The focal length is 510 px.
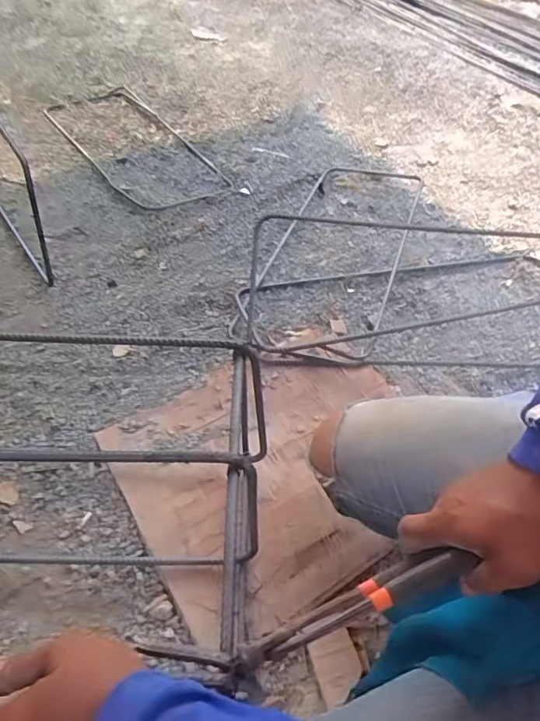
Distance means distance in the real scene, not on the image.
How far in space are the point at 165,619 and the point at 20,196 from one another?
972 millimetres

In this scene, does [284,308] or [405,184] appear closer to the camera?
[284,308]

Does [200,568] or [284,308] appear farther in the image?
[284,308]

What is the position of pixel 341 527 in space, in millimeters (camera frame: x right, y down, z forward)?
(100, 234, 712)

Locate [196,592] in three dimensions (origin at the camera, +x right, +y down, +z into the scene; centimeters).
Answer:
(-9.3, 29.4, 64.3)

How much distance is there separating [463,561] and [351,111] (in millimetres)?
1656

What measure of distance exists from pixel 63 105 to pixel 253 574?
1366mm

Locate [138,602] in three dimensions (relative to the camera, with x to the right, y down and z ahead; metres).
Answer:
(-0.167, 0.307, 0.646)

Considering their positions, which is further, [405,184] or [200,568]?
[405,184]

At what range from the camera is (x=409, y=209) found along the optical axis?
131.7 centimetres

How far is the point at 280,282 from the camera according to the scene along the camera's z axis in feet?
3.504

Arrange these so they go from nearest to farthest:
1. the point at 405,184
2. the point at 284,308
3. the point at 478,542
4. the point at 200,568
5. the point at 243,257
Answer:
the point at 478,542 < the point at 200,568 < the point at 284,308 < the point at 243,257 < the point at 405,184

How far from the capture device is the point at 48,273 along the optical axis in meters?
1.003

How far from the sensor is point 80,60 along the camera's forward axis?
157.3 centimetres

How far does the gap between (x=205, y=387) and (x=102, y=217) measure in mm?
551

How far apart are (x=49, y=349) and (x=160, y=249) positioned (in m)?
0.341

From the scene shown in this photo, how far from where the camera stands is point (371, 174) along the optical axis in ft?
4.644

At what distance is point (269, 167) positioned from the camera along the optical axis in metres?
1.379

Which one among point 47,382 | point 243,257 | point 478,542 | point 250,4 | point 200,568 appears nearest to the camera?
point 478,542

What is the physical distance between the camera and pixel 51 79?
148.5cm

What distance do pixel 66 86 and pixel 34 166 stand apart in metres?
0.399

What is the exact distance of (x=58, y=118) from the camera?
4.485ft

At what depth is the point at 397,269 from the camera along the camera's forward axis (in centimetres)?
111.0
